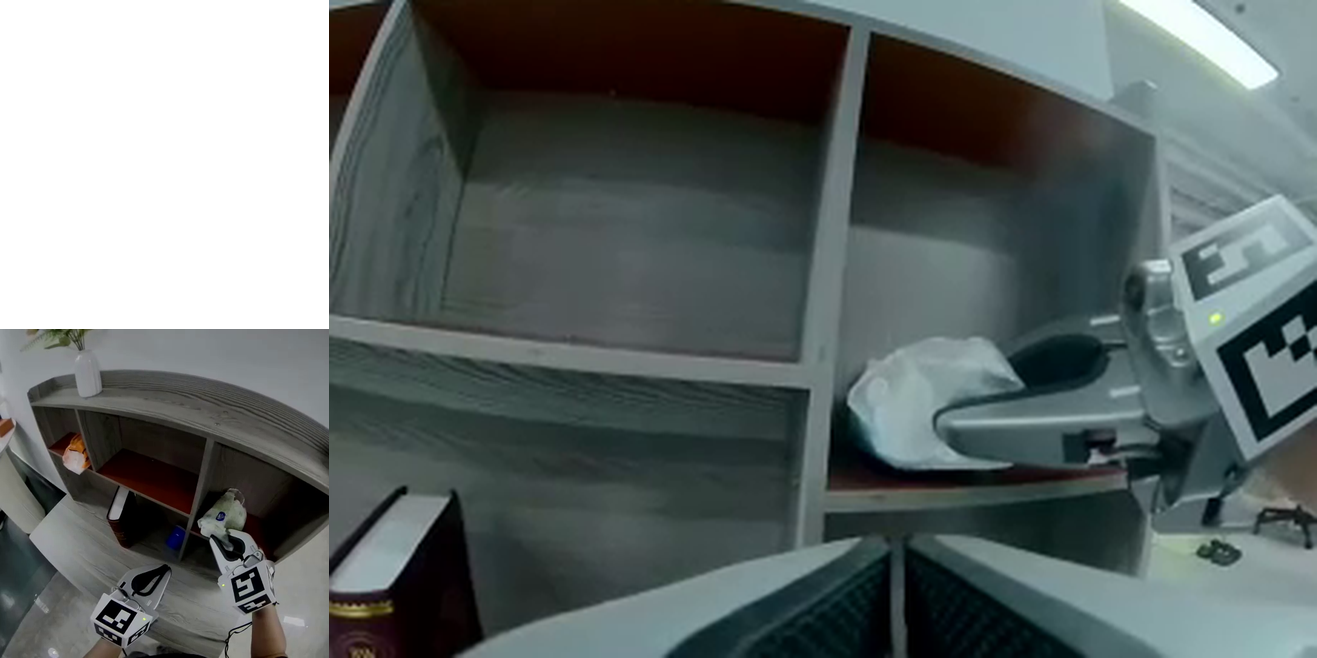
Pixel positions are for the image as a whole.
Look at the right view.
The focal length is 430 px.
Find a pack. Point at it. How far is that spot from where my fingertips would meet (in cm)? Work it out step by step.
Where the fingertips would meet: pixel (912, 531), depth ≈ 11.0 cm
Pack: pixel (928, 401), depth ≈ 22.4 cm
Forward = object depth - fingertip depth = 22.4 - 11.0 = 11.4 cm
Right of the fingertips ≈ 1.6 cm
Down from the fingertips ≈ -1.7 cm
Total distance = √(forward² + right² + down²) = √(11.4² + 1.6² + (-1.7)²) = 11.6 cm
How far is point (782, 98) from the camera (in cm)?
31.2
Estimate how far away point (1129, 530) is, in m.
0.299
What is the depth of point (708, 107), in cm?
32.6
